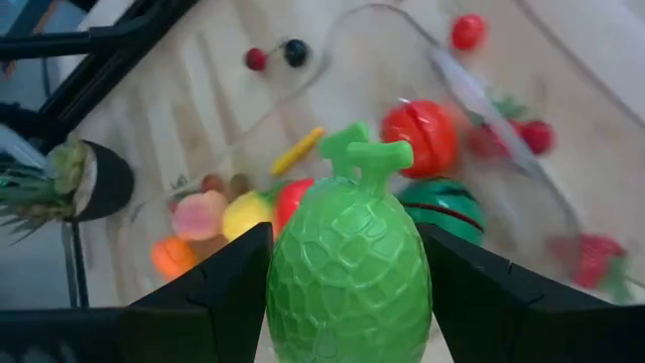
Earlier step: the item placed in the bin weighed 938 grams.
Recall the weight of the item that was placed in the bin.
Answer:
938 grams
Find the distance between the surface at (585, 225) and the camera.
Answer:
Approximately 20.2 cm
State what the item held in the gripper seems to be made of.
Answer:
Shiny plastic
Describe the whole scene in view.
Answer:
A dark gripper holds a shiny green fruit-shaped object above a pale, wood-patterned surface. Colorful toy-like fruits and vegetables are scattered below it, along with a light-colored cable. A potted plant in a dark pot sits off to the left.
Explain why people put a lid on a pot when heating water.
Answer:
A lid traps heat so the water boils faster.
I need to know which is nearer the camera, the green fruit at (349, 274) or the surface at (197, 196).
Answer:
The green fruit at (349, 274)
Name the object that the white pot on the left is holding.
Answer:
The pot on the left is black rather than white, and it holds a spiky plant.
